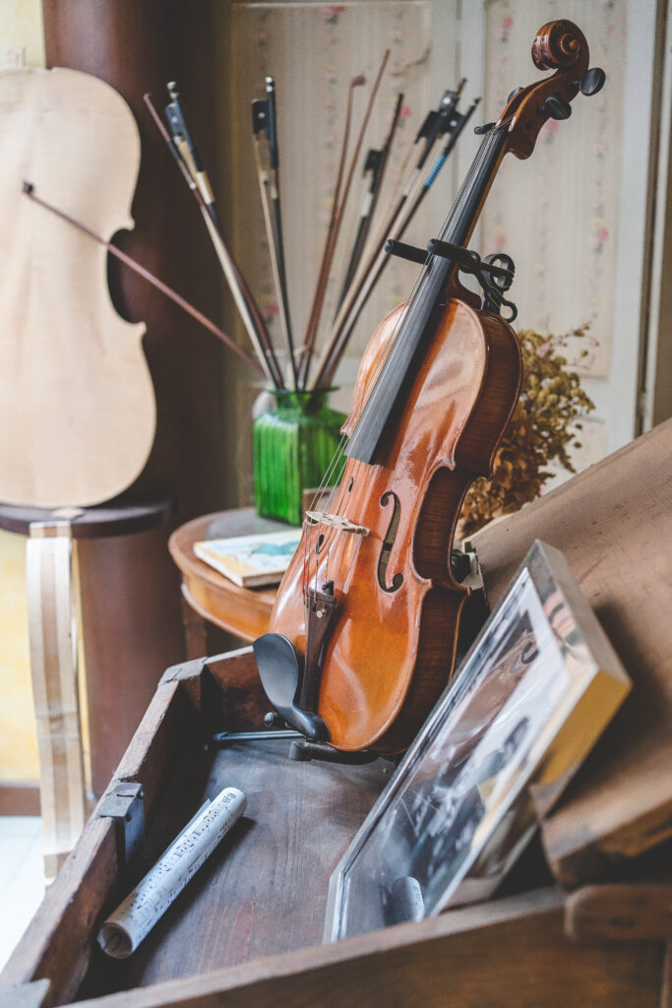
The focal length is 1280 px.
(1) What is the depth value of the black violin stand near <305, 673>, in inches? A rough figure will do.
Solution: approximately 39 inches
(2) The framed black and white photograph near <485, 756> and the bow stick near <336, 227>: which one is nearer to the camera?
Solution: the framed black and white photograph
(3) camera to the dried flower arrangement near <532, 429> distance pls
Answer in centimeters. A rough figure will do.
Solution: approximately 136 centimeters
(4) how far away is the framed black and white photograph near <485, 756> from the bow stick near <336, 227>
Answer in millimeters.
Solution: approximately 1004 millimeters
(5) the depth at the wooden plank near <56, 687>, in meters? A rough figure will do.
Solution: approximately 1.55 meters
